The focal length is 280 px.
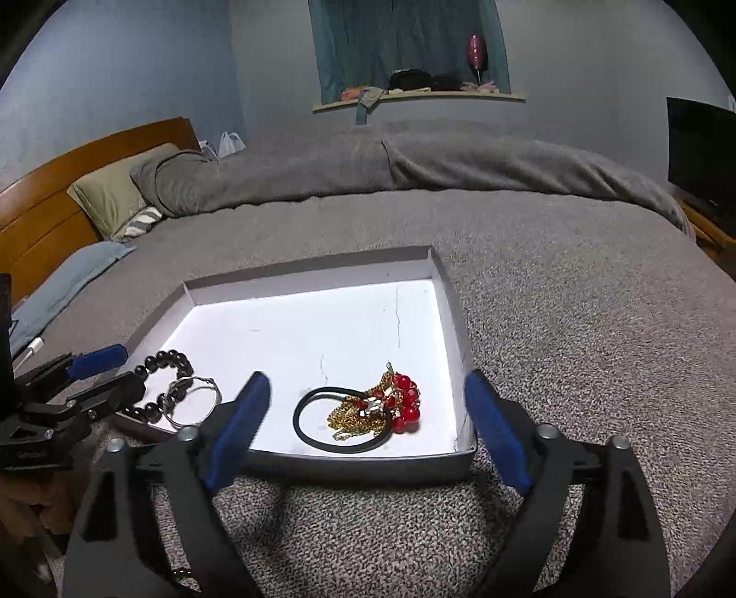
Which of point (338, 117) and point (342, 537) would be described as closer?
point (342, 537)

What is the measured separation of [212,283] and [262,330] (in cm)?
10.4

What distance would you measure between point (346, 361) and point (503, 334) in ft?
0.38

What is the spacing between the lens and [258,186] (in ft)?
2.28

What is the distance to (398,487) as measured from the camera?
4.53 inches

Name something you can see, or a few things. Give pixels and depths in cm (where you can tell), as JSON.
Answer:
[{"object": "wooden headboard", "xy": [66, 180]}, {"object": "folded grey duvet", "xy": [368, 170], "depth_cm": 58.7}, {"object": "black hair tie", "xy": [298, 424]}]

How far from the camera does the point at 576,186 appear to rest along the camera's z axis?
16.91 inches

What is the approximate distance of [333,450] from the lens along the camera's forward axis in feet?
0.46

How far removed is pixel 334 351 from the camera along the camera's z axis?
0.21 m

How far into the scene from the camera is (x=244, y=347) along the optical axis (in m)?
0.23

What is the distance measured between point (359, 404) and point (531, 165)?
0.57 meters

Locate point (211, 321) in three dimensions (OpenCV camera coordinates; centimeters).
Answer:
(-16.3, 2.1, 27.2)

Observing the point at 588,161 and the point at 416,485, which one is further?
the point at 588,161

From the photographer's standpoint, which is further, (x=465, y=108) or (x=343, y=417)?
(x=465, y=108)

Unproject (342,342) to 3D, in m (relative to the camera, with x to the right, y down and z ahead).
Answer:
(-0.017, 0.031, 0.212)

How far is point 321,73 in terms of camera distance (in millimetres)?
1630

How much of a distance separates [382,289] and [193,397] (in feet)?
0.62

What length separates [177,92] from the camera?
118.4 centimetres
